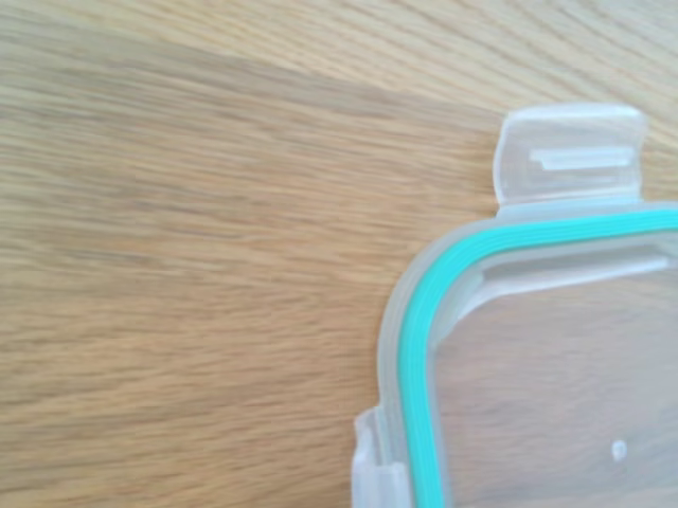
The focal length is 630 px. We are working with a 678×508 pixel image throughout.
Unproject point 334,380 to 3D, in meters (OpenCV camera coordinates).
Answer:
(-0.003, 0.028, 0.146)

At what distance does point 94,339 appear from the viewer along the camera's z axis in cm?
12.6

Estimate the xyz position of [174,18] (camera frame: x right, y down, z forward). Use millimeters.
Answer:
(-37, -51, 137)

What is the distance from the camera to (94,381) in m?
0.125

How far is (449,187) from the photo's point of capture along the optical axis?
0.162 m

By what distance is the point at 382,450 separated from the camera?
14.9 centimetres

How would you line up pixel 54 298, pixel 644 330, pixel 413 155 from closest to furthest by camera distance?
pixel 54 298 < pixel 413 155 < pixel 644 330

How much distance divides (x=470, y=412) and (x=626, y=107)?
10.2 cm

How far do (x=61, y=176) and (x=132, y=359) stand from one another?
3.9cm

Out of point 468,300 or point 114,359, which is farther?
point 468,300

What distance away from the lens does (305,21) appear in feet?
0.490

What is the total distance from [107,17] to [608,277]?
144 millimetres

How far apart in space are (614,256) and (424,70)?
0.077 m

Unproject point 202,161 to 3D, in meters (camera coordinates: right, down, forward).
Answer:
(-0.031, -0.021, 0.137)

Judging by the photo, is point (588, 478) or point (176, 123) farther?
point (588, 478)

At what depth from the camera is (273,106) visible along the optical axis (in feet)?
0.474

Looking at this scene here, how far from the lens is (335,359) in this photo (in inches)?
5.76

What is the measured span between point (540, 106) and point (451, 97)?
29 millimetres

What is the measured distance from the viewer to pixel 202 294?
0.135 metres

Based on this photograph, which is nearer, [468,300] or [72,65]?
[72,65]

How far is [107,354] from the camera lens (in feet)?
0.415

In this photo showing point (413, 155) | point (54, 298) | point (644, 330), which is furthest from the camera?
point (644, 330)
